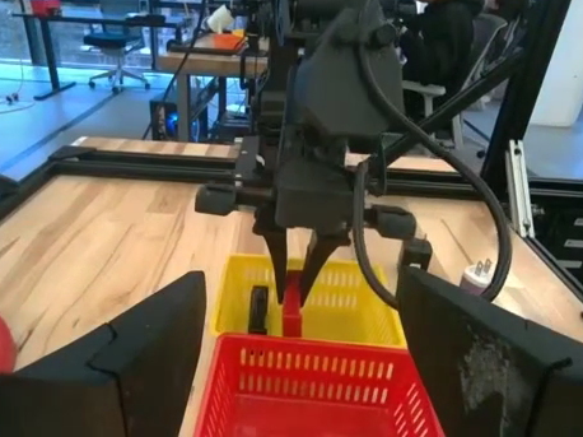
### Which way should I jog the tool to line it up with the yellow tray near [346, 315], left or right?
Right.

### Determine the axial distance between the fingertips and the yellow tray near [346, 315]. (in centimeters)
26.2 cm.

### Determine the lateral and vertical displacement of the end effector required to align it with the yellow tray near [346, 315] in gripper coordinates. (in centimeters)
6.8 cm right, 18.7 cm down.

